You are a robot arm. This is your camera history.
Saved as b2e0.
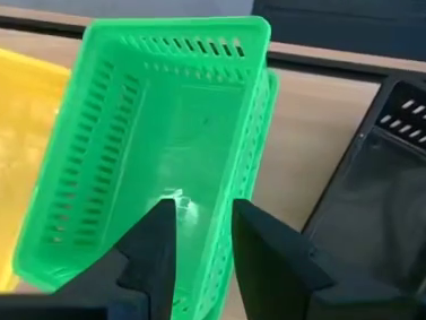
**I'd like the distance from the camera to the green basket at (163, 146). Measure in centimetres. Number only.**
26.5

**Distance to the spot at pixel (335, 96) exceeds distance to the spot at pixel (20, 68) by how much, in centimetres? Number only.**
4.3

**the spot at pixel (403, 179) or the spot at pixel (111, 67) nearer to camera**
spot at pixel (111, 67)

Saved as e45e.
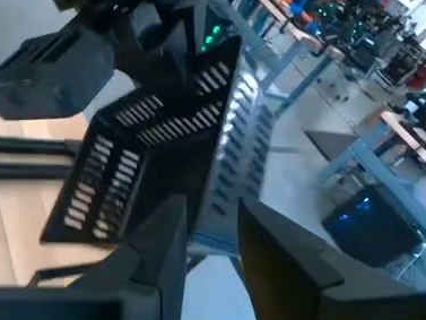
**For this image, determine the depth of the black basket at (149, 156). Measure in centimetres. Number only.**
29.7

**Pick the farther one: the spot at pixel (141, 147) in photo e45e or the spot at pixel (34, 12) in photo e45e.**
spot at pixel (34, 12) in photo e45e

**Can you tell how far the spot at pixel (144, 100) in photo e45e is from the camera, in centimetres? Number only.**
26.4

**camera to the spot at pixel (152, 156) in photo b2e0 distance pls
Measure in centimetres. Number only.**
26.4

